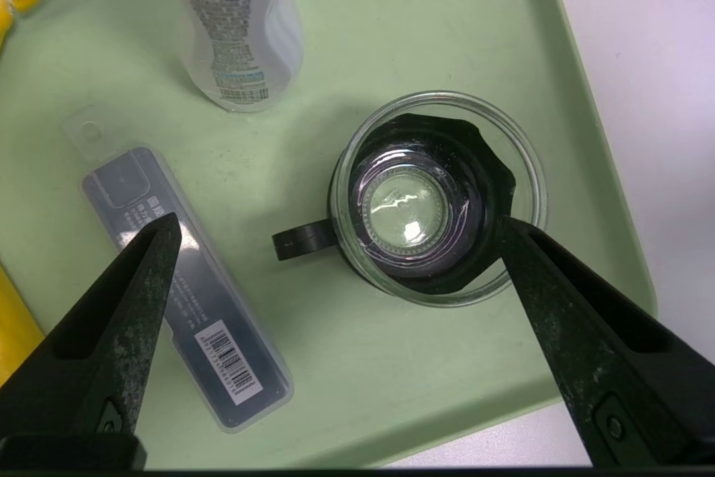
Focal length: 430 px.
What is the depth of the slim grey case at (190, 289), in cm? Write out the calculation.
True span ≈ 12.2 cm
Edge pixels: (114, 158), (262, 413)
Span in the image = √((262 − 114)² + (413 − 158)²) = 295 px
Distance = focal length × true span ÷ span in the image = 430 × 12.2 ÷ 295 = 17.8 cm
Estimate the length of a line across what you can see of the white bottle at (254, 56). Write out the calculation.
True span ≈ 4.4 cm
Edge pixels: (184, 56), (302, 56)
Span in the image = 302 − 184 = 118 px
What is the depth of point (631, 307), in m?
0.084
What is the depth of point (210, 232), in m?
0.192
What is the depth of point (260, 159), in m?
0.194
